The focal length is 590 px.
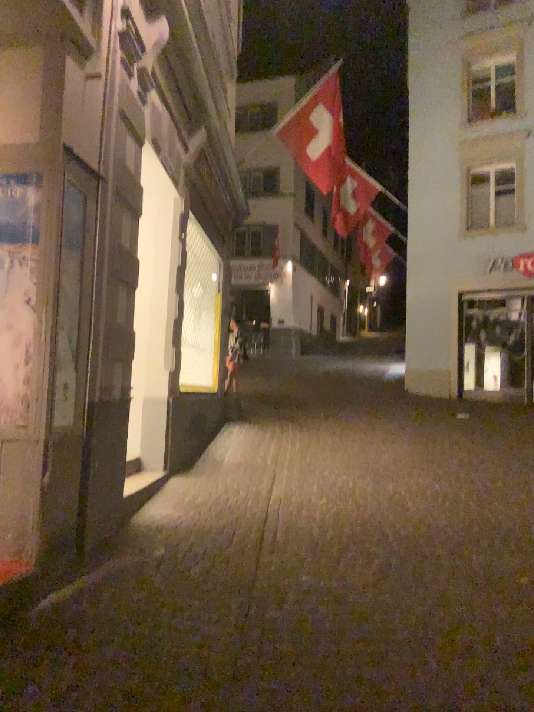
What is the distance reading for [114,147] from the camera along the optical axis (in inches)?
156

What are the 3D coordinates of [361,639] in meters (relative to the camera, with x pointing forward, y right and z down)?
(2.95, 0.48, 1.45)

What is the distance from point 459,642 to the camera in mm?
2934

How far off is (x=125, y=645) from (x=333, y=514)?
8.22 feet

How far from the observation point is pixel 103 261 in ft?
12.7

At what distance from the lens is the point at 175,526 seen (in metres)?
4.48

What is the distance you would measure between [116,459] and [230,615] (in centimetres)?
151

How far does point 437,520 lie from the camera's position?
485 centimetres

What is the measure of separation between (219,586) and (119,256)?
88.5 inches

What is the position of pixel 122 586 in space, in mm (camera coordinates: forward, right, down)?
(3383, -819, 1361)

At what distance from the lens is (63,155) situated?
3387 millimetres

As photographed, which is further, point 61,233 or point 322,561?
point 322,561

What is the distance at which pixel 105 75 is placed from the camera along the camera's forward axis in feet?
12.4

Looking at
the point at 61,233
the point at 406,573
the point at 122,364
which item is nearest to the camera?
the point at 61,233

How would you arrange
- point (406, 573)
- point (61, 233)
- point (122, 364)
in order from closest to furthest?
1. point (61, 233)
2. point (406, 573)
3. point (122, 364)

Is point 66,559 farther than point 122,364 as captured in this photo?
No

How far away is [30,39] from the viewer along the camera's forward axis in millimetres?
3330

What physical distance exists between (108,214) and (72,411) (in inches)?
51.7

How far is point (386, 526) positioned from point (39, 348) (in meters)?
2.99

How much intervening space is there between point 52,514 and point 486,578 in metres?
2.68

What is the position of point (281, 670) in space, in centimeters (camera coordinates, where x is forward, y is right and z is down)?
(266, 7, 145)

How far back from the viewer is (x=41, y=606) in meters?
3.06

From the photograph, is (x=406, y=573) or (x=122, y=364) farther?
(x=122, y=364)
